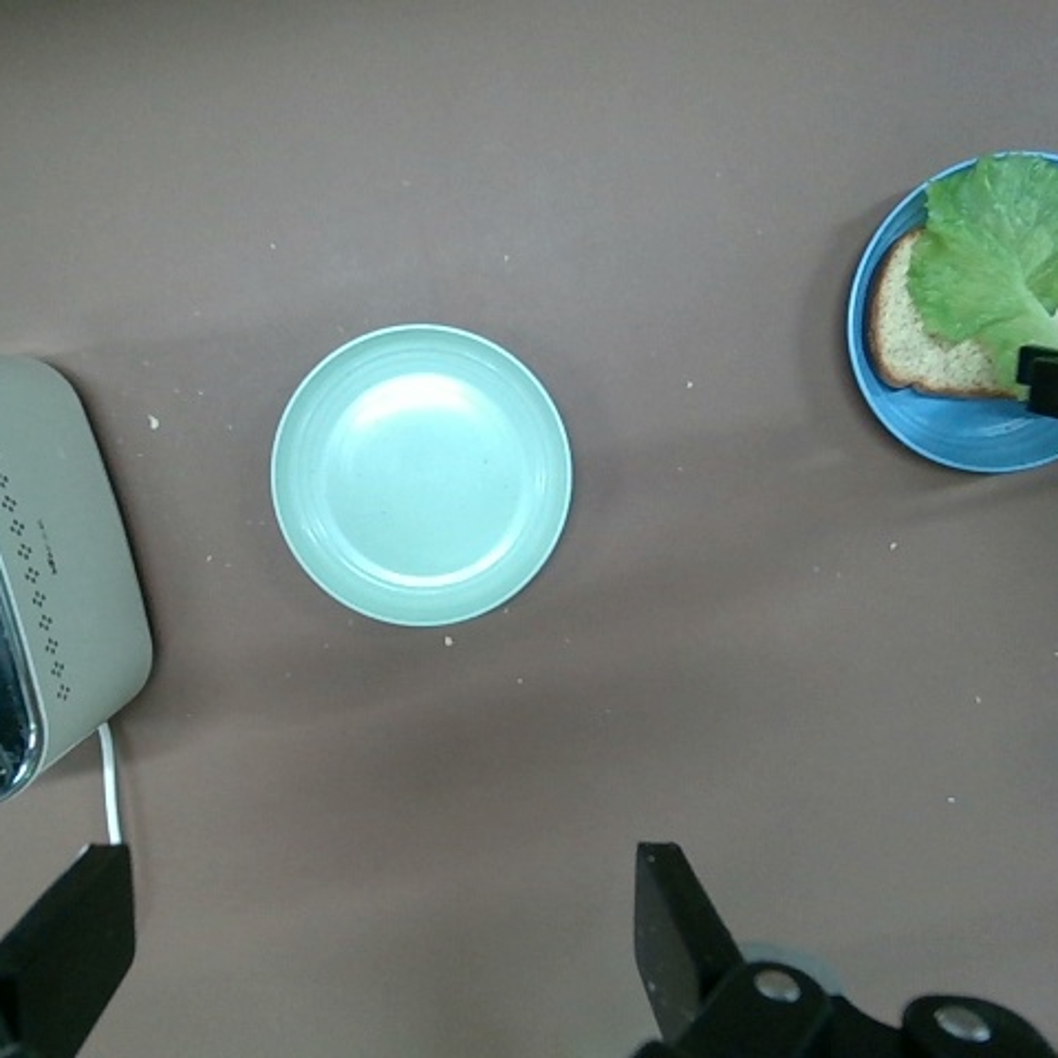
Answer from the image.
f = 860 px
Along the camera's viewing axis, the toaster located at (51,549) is 47.9 cm out.
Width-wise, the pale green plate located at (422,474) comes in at 20.1 cm.
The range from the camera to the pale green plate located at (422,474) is 58.1 cm.
